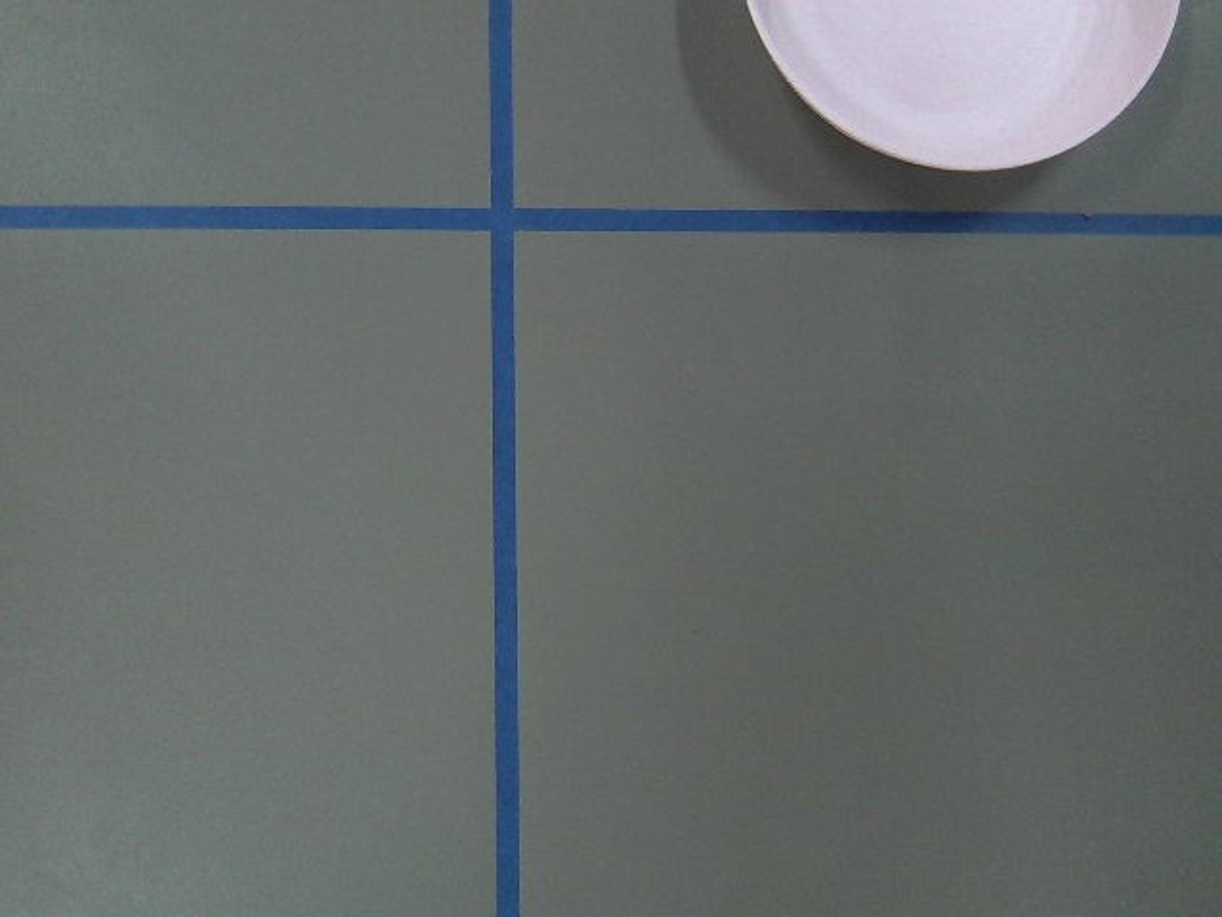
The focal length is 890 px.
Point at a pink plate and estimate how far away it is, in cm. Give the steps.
Location: (944, 85)
Edge pixels: (793, 85), (1142, 85)
Size in pixels = 1142 - 793 = 349 px
Real size ~ 15.3 cm
Depth = focal length * real size / size in pixels = 890 * 15.3 / 349 = 39.0 cm
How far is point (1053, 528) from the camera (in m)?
0.406
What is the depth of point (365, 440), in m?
0.389
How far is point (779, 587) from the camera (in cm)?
39.8
